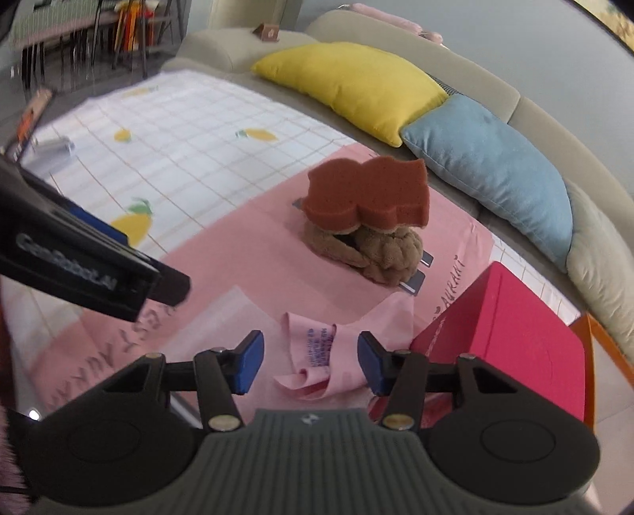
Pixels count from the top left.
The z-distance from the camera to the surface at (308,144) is 45.2cm.
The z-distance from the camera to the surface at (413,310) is 29.0cm.
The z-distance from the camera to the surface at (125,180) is 29.9cm.
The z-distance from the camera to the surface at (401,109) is 51.1cm.
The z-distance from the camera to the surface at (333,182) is 27.7cm.
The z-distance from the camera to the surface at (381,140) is 53.3cm.
